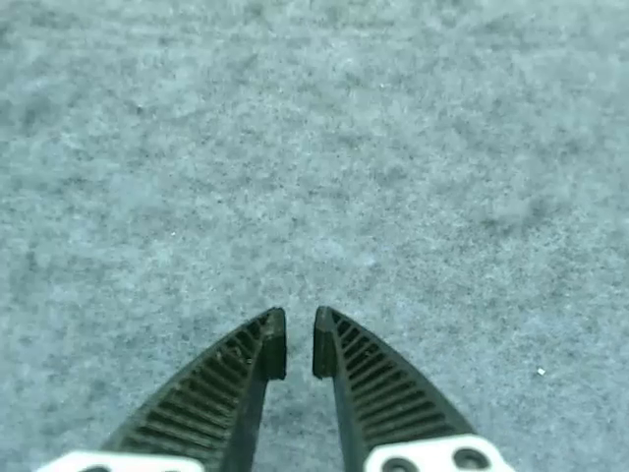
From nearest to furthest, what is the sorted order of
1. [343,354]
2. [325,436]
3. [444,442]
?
[444,442], [343,354], [325,436]

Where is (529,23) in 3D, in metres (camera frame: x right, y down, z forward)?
(0.078, -0.082, 0.170)

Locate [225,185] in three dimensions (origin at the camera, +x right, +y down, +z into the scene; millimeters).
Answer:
(-35, -18, 156)

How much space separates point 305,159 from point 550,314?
99 mm

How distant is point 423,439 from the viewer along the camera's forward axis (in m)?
0.082

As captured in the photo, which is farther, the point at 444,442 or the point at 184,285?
the point at 184,285

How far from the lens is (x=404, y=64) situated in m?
0.166

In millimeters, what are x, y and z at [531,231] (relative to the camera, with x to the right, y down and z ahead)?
(71, -2, 154)

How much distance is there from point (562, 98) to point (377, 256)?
0.299ft

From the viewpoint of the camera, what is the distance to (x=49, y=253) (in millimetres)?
151

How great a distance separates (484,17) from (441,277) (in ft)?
0.335

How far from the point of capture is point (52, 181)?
15.6 cm

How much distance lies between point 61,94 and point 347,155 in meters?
0.106

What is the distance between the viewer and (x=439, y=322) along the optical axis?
5.83 inches

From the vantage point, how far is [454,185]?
15.7 centimetres

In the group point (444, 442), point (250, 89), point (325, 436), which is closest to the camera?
point (444, 442)

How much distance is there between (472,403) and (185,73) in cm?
15.2

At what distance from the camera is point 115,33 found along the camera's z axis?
167 millimetres

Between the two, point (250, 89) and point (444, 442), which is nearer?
point (444, 442)

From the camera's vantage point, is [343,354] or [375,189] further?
[375,189]

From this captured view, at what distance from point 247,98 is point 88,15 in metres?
0.070

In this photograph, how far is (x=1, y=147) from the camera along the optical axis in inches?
6.21

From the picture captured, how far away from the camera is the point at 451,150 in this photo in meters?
0.160
